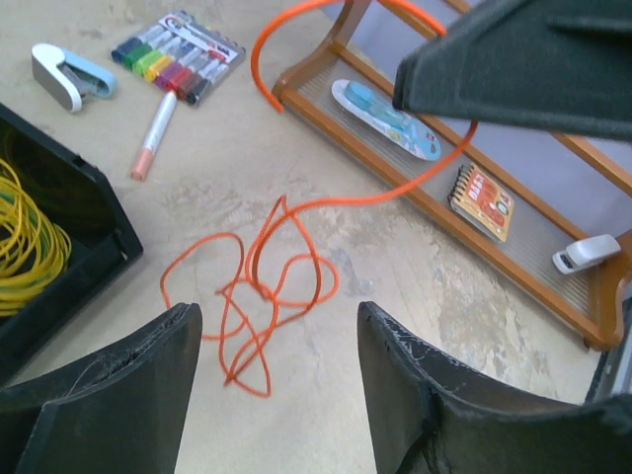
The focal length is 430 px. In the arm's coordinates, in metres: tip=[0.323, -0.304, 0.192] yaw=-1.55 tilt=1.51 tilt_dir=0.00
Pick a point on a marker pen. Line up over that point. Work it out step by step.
Marker pen: at (204, 86)
Going straight down, the gripper lands at: (181, 436)
Error right in the image: about -0.040 m (as if seen from straight overhead; perspective puts the point's pixel right of the landing spot)
Error up in the image: about 0.341 m
Image right, in the arm's axes = (cos(yaw), sin(yaw)) = (cos(-1.55), sin(-1.55)) = (0.021, -1.000)
Image up, in the arm's axes = (-sin(yaw), cos(yaw)) = (1.000, 0.021)
Move = error right * image right + error up * image up = -0.040 * (0.021, -1.000) + 0.341 * (1.000, 0.021) = (0.340, 0.047) m
New position = tip + move = (0.323, -0.304) + (0.340, 0.047) = (0.663, -0.257) m
Length of the move = sqrt(0.340^2 + 0.047^2) = 0.343 m
Lined up already (within 0.02 m)? 0.343 >= 0.02, so no
